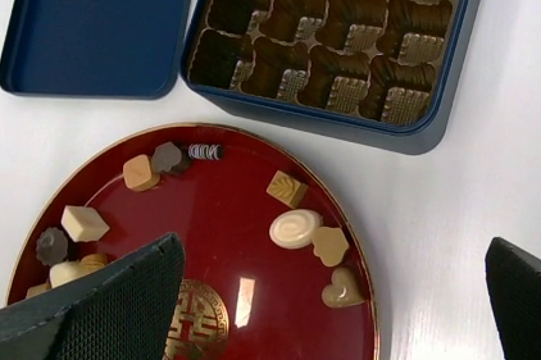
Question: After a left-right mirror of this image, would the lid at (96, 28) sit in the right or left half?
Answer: right

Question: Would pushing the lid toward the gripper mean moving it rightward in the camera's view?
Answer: yes

